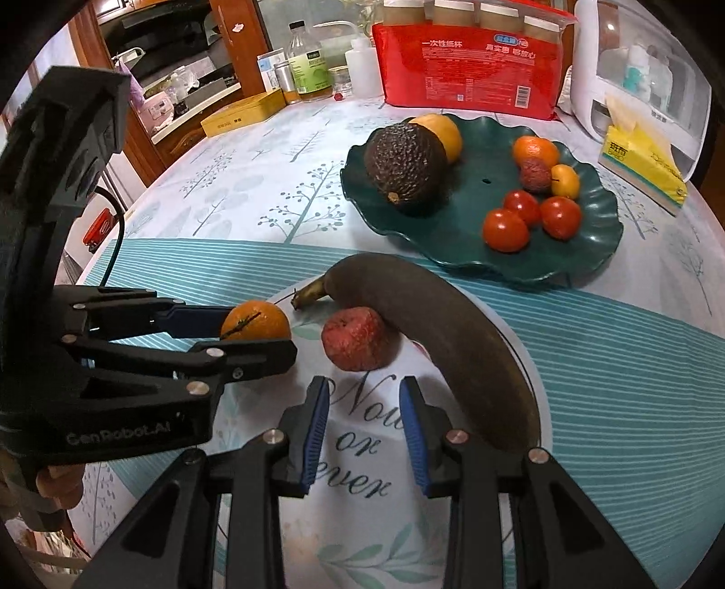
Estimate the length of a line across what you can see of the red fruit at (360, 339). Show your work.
Actual size ≈ 3.1 cm
Opposite edges: (335, 366), (381, 317)
Apparent size = √((381 - 335)² + (366 - 317)²) = 67 px
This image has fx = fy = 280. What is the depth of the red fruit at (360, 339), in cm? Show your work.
Distance = focal length × actual size / apparent size = 280 × 3.1 / 67 = 13.0 cm
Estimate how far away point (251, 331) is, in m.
0.128
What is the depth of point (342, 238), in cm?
19.7
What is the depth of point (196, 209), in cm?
27.4
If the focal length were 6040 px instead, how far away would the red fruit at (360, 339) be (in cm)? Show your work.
Distance = focal length × actual size / apparent size = 6040 × 3.1 / 67 = 279.5 cm
